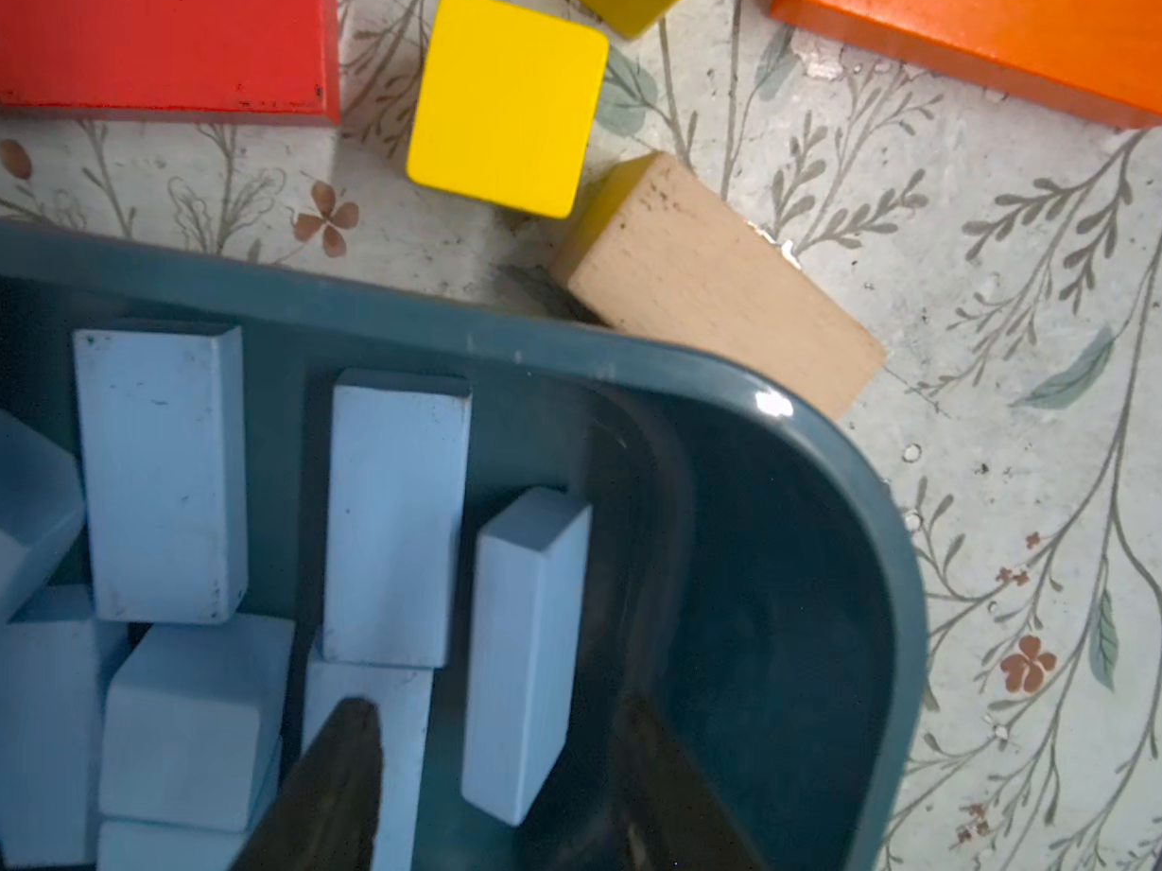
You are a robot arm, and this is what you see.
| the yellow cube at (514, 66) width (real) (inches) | 1.1 |
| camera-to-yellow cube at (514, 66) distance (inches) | 4.0 |
